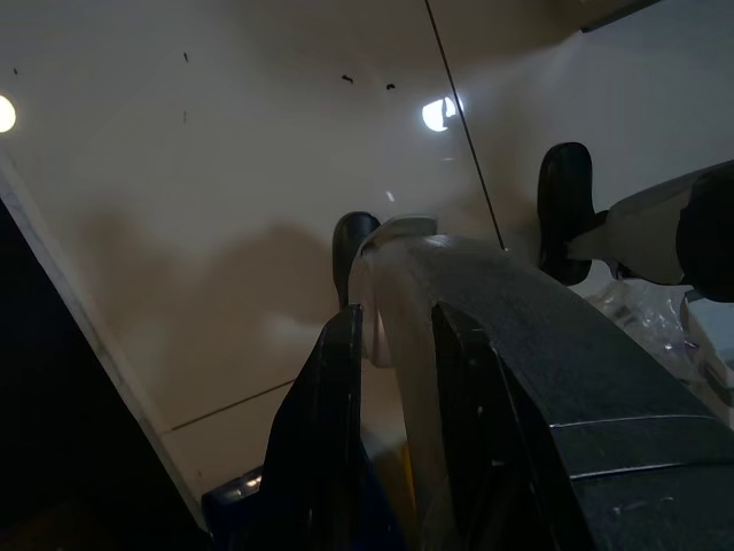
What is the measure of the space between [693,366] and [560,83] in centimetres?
47.3

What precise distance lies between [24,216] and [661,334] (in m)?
0.885

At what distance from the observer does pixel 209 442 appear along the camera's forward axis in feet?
2.139

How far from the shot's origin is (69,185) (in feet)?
1.812

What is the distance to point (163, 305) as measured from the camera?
60.1cm

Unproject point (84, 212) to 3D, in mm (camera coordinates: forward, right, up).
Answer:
(562, -345, 74)

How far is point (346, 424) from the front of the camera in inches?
3.01

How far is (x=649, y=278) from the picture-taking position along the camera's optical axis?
17.44 inches

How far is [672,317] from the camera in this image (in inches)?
28.16

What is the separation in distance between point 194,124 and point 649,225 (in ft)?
1.661

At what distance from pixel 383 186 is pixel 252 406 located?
352 millimetres

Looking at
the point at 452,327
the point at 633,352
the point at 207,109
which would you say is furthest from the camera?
the point at 207,109

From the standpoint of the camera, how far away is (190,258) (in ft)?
1.951

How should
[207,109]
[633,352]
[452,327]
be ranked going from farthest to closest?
1. [207,109]
2. [633,352]
3. [452,327]

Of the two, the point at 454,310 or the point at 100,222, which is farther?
the point at 100,222

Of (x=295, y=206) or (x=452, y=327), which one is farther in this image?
(x=295, y=206)

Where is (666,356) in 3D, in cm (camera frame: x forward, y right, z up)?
(71.2, 45.5, -12.6)

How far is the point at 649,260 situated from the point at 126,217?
57.9cm

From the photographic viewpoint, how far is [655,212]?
420 millimetres

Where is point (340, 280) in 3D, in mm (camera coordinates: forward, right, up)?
(617, -40, -8)

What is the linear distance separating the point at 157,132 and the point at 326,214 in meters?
0.223

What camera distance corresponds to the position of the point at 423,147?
2.004 feet

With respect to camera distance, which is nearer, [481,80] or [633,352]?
[633,352]
